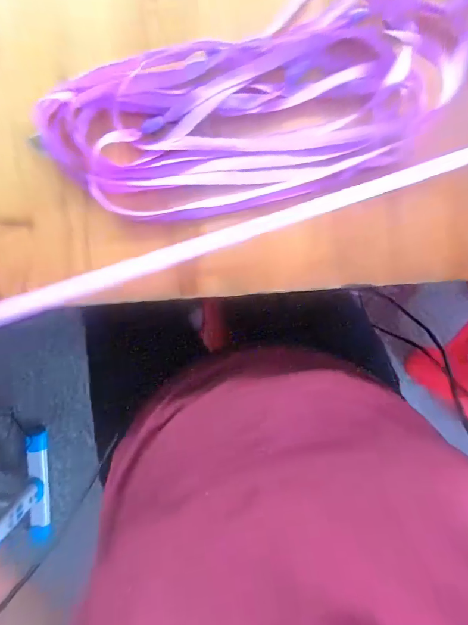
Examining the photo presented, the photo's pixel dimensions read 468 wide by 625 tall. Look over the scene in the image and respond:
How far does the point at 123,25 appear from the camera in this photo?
0.235m

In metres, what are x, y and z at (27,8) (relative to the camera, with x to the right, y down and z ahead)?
(-0.150, -0.221, 0.227)

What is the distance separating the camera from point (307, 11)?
229 mm

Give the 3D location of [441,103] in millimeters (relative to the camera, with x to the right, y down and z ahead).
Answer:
(150, -152, 236)

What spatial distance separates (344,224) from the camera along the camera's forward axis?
0.820 feet

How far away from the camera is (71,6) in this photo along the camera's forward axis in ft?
0.756

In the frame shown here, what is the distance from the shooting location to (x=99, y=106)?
9.03 inches

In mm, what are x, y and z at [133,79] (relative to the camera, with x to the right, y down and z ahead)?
(-71, -166, 226)

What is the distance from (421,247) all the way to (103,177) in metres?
0.238

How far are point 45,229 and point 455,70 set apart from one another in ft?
1.055

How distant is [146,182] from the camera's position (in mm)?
236

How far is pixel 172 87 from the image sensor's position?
0.755 ft

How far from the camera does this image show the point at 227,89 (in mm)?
231

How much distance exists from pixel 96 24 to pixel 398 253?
28.3 centimetres

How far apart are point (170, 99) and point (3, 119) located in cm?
12.3

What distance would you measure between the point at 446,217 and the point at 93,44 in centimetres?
29.1

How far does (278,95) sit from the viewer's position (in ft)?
0.767

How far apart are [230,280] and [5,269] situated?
0.548ft
